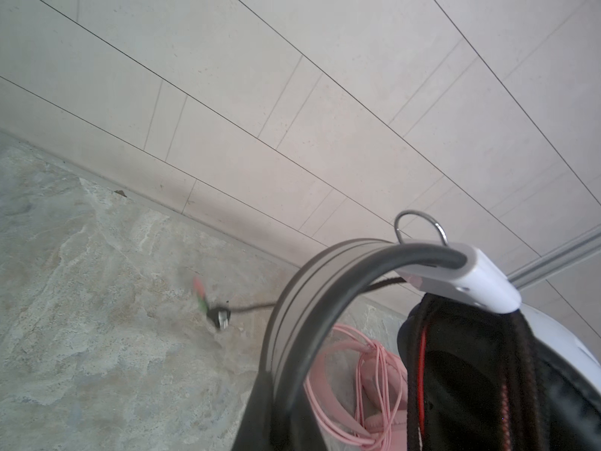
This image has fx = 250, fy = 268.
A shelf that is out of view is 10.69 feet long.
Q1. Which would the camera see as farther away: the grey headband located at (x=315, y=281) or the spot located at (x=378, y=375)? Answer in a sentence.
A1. Of the grey headband located at (x=315, y=281) and the spot located at (x=378, y=375), the one farther from the camera is the spot located at (x=378, y=375).

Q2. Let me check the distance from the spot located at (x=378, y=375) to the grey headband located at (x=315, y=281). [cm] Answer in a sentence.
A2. The direct distance between the spot located at (x=378, y=375) and the grey headband located at (x=315, y=281) works out to 42.1 cm.

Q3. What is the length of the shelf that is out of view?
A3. The shelf is 10.69 feet long.

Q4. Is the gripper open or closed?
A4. Mostly closed

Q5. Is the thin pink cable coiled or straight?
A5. Coiled

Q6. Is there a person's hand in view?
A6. No, none is visible.

